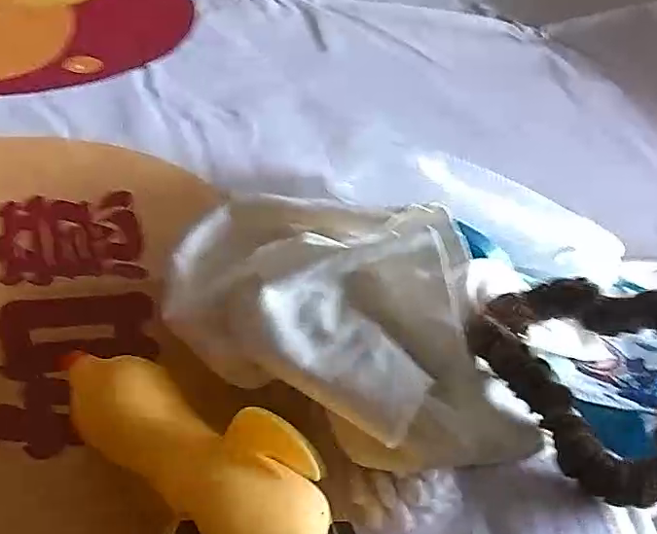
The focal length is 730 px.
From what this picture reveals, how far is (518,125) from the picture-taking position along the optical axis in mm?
408

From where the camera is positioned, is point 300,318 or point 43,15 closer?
point 300,318

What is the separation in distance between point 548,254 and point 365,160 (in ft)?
0.37

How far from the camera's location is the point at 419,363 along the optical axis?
0.18m

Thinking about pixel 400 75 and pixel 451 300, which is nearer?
pixel 451 300

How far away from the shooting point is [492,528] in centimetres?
15.5

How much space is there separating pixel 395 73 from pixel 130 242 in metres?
0.22

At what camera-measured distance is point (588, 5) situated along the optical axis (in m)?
0.56

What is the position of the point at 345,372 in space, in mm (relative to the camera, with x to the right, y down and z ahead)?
(4, 25, 173)

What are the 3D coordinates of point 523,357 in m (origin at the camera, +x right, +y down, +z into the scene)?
(0.048, 0.021, 0.175)

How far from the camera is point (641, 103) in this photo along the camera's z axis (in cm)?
48.5

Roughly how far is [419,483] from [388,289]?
50 millimetres

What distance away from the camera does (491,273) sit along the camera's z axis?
0.20 m

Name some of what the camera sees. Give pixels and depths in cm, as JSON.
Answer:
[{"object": "bench", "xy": [370, 107], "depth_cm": 37.9}, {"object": "yellow rubber chicken", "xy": [243, 486], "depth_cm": 13.7}, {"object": "crumpled white cloth", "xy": [321, 321], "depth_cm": 18.1}]

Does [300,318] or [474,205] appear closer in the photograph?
[300,318]

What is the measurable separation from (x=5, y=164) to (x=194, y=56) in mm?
138

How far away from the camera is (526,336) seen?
0.626ft

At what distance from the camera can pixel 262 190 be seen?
301 mm
